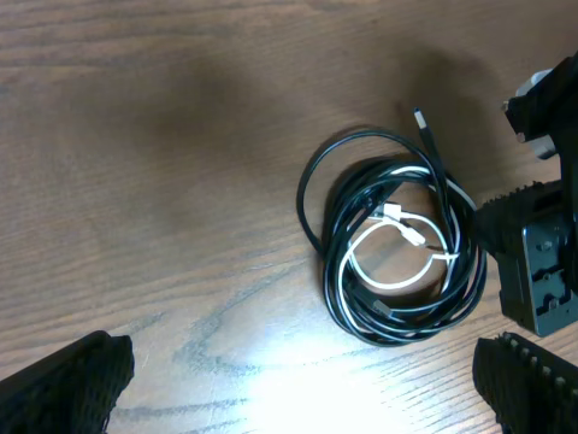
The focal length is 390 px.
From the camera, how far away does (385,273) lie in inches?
11.66

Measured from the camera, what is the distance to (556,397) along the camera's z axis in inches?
2.81

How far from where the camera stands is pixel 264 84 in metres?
0.300

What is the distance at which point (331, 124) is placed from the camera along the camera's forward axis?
30.2 cm

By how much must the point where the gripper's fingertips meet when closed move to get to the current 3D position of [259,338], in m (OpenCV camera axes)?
(-0.024, 0.053, 0.187)

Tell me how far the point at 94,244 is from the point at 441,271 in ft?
0.842

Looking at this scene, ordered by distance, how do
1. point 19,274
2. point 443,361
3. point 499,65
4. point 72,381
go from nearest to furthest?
1. point 72,381
2. point 19,274
3. point 443,361
4. point 499,65

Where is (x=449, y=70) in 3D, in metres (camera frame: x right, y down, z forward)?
(0.134, -0.121, 0.317)

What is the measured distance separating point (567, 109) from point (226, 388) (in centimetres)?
26.6

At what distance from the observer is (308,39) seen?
0.307 m

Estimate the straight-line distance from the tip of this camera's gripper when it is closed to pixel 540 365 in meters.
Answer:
0.051

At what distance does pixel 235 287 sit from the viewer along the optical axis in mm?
284

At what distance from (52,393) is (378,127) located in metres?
0.279

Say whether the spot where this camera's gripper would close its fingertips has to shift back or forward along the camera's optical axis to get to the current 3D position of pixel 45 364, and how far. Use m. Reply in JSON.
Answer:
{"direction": "back", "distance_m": 0.019}

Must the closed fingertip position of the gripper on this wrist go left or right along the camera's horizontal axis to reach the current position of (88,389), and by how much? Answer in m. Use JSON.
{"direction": "left", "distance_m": 0.047}

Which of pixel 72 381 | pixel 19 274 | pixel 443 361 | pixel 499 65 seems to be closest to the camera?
pixel 72 381

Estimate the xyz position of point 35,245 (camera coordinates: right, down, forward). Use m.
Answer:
(-0.172, 0.019, 0.273)

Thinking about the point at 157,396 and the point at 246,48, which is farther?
the point at 246,48

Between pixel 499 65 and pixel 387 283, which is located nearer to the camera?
pixel 387 283

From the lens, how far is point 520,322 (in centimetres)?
20.5

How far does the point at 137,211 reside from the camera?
0.924 ft

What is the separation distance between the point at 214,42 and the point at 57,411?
279mm

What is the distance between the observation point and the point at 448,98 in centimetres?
31.5

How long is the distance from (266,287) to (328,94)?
155 mm

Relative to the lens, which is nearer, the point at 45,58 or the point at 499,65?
the point at 45,58

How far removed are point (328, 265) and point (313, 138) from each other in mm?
98

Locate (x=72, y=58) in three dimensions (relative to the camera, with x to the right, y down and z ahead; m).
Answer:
(-0.155, -0.114, 0.287)
